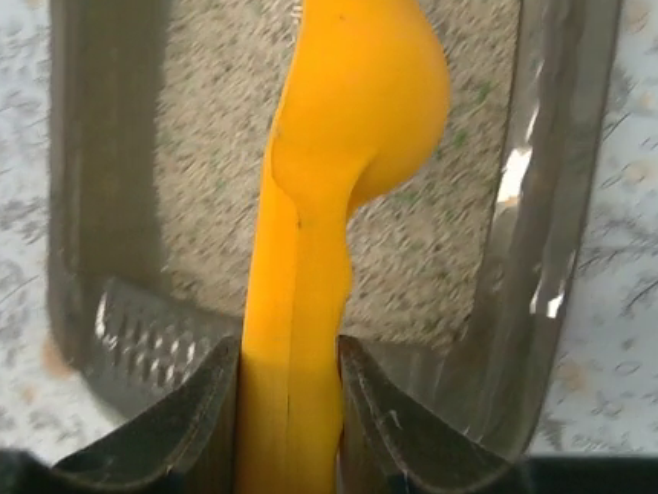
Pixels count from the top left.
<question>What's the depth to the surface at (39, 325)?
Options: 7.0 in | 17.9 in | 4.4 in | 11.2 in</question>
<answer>17.9 in</answer>
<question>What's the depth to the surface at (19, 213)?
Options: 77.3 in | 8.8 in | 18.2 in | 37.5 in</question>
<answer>18.2 in</answer>
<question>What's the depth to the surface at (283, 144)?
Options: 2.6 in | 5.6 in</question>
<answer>5.6 in</answer>
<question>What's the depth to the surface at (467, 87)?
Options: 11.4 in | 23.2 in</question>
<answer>11.4 in</answer>
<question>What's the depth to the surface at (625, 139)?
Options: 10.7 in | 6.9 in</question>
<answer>10.7 in</answer>
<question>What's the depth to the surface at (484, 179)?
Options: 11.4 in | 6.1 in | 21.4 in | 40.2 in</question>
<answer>11.4 in</answer>
